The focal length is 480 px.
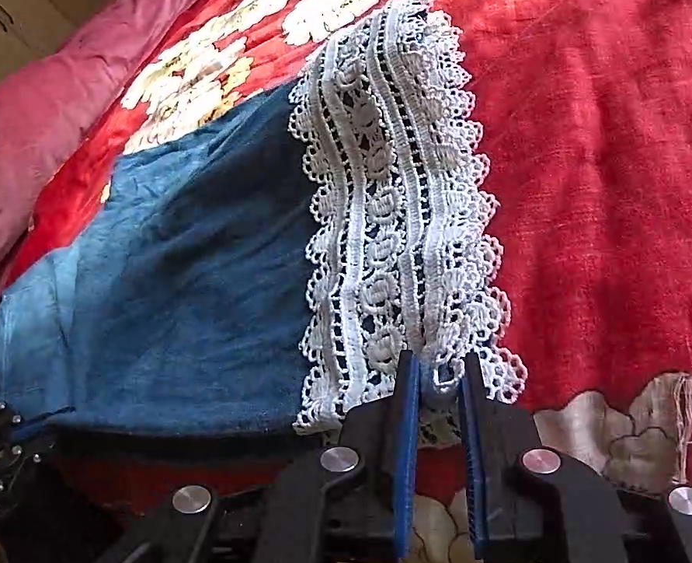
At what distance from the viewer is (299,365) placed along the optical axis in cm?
17.5

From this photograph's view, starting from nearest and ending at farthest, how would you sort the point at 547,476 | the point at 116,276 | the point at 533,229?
the point at 547,476
the point at 533,229
the point at 116,276

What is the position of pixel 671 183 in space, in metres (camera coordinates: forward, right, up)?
(0.124, 0.103, 0.031)

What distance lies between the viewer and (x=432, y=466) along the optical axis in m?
0.14

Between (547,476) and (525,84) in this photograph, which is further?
(525,84)

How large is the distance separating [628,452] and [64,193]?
2.077 ft

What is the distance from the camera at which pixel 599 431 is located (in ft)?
0.38

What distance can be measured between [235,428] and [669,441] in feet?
0.50

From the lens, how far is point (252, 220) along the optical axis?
0.23 metres

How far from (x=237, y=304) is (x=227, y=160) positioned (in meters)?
0.07

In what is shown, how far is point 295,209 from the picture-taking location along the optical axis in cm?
21.2

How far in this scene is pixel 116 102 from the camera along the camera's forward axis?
2.173 feet

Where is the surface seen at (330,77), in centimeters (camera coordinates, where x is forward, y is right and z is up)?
(18.8, -0.9, 8.5)

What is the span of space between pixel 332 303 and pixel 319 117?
0.08 meters

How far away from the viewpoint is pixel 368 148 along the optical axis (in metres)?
0.18

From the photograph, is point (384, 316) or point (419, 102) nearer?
point (384, 316)

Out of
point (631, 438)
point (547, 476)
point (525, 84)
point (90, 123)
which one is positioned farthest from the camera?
point (90, 123)

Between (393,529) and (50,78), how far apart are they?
2.752 ft

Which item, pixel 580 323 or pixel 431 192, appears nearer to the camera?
pixel 580 323

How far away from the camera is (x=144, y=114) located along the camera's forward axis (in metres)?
0.47

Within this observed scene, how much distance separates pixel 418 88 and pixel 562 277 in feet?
0.31

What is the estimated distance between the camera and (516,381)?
0.432 ft

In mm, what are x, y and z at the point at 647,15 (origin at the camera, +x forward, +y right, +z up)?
(154, 128, 118)
